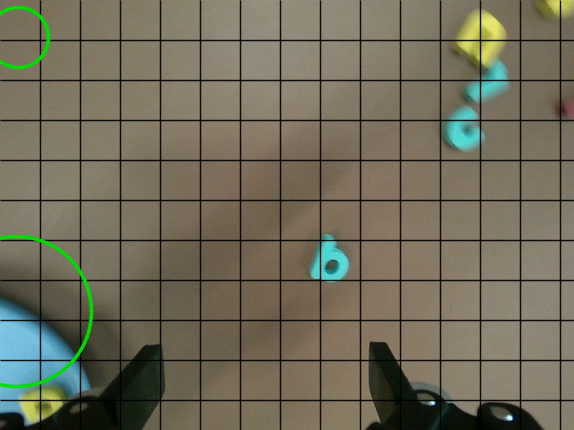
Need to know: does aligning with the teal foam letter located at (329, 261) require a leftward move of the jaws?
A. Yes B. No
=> B
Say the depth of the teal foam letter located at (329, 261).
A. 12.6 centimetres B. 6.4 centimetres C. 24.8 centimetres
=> C
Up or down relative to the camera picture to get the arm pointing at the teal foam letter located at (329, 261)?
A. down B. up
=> B
